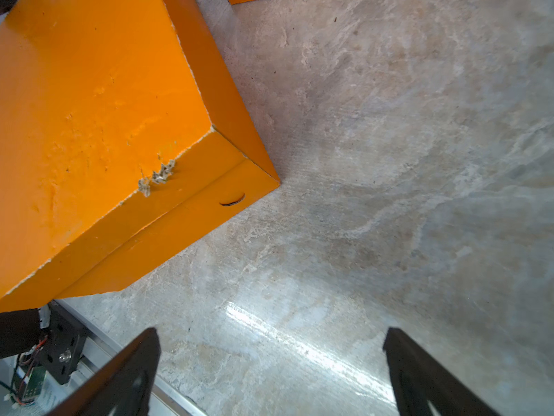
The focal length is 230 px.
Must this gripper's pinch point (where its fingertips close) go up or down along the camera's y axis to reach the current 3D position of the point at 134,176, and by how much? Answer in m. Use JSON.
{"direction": "up", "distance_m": 0.070}

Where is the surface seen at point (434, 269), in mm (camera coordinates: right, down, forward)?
(122, 44, 179)

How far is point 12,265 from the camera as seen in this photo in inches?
7.04

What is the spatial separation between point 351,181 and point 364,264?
7.1 cm

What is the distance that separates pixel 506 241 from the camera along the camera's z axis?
0.166 meters

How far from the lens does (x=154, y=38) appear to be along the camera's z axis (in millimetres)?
169

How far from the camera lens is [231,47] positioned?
0.304m

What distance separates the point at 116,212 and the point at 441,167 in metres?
0.246

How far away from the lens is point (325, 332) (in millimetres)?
201

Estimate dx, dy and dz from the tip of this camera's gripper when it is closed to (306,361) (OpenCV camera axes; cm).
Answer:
(2.5, 7.4, 10.8)

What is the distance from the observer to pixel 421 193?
19.1 cm

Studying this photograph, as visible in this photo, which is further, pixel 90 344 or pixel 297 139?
pixel 90 344

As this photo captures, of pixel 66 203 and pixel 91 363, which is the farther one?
pixel 91 363

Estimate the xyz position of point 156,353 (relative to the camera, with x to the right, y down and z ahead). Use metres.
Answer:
(-0.048, 0.054, 0.093)

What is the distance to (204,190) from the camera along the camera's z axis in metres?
0.183

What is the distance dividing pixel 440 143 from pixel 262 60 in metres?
0.210

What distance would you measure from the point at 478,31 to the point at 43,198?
14.79 inches

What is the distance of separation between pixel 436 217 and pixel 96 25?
32.4 centimetres

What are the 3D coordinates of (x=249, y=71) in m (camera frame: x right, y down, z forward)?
(-0.034, -0.155, 0.285)

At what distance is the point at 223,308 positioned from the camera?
24.2 centimetres

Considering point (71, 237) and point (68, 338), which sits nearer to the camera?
point (71, 237)

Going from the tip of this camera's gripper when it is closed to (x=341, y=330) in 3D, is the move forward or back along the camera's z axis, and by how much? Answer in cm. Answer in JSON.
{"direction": "forward", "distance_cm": 10.1}

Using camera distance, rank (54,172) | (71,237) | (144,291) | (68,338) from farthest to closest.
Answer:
(68,338), (144,291), (54,172), (71,237)

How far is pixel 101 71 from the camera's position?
0.186 metres

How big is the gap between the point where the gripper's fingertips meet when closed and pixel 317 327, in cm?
12.4

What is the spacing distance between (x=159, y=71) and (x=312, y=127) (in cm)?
14.1

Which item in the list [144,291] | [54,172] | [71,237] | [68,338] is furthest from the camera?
[68,338]
